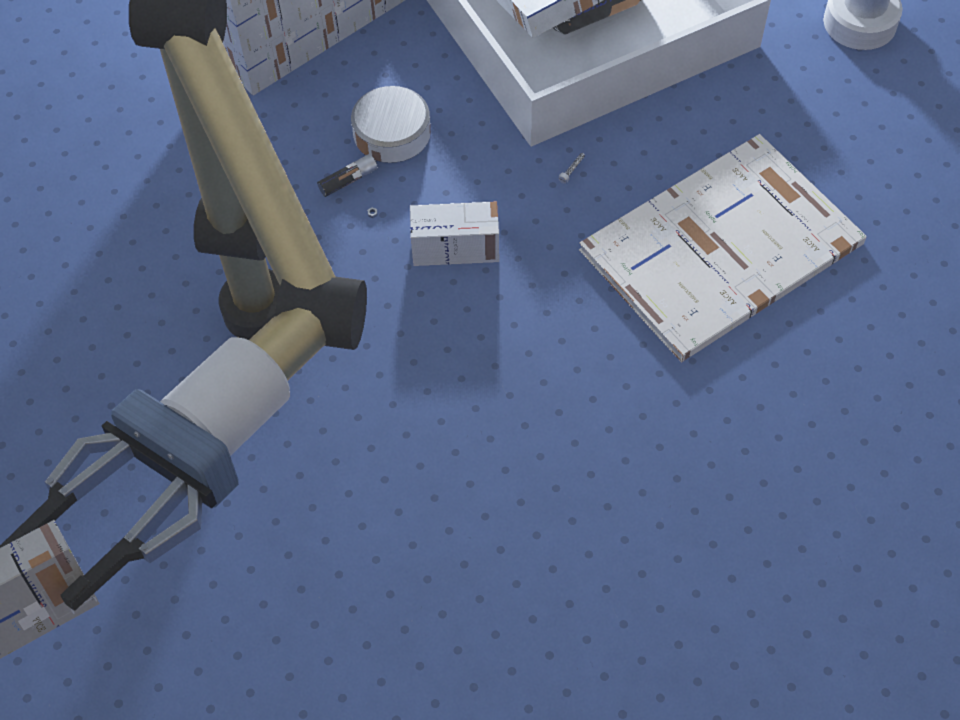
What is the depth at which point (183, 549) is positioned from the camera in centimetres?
127.7

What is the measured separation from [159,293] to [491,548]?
44.3 centimetres

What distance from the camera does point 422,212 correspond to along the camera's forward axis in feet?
4.603

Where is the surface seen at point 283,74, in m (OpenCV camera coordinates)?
(-0.222, -0.323, 1.562)

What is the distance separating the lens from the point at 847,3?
1.552 metres

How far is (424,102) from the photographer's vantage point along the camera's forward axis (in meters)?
1.500

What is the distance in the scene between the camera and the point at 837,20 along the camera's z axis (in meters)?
1.552

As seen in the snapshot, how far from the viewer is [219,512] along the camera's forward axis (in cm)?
129.5

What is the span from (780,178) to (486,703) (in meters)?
0.639

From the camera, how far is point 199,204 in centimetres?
125.8

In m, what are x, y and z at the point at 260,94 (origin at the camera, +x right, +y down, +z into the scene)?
(-0.247, -0.298, 1.553)

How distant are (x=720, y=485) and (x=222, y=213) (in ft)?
1.717

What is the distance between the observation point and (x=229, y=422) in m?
0.986

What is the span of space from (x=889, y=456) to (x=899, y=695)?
0.760 feet

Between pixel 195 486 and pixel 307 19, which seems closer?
pixel 195 486

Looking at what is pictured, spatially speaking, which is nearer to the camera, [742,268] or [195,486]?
[195,486]

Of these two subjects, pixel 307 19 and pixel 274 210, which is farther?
pixel 307 19
